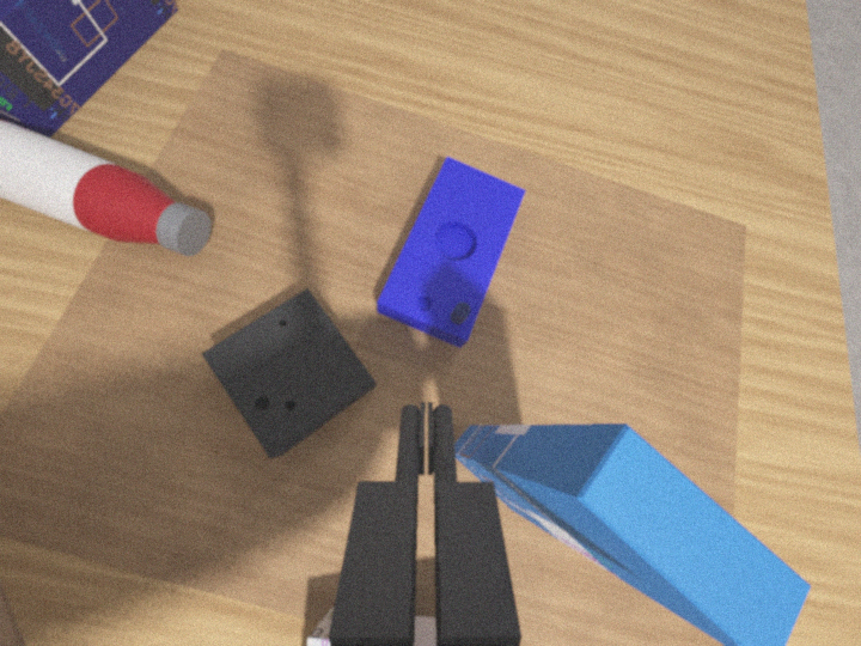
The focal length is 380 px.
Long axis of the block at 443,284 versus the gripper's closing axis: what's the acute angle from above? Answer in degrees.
68°
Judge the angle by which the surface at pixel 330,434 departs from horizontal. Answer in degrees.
0°
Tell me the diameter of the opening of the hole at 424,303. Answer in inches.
0.4 inches
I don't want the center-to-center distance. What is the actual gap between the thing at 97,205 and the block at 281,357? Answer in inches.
2.5 inches
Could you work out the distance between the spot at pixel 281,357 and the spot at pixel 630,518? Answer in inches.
7.5 inches
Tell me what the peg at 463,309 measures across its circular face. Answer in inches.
0.4 inches
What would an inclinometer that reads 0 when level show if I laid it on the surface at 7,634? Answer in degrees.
90°
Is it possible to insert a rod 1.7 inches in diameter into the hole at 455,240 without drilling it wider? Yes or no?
no
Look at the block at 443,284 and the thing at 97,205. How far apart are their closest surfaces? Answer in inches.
4.8 inches
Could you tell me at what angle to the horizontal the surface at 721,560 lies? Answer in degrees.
0°
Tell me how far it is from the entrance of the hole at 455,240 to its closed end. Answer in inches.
0.3 inches
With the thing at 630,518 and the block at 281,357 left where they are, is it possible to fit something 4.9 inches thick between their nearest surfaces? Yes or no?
no
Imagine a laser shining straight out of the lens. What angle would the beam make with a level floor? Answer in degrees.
73°
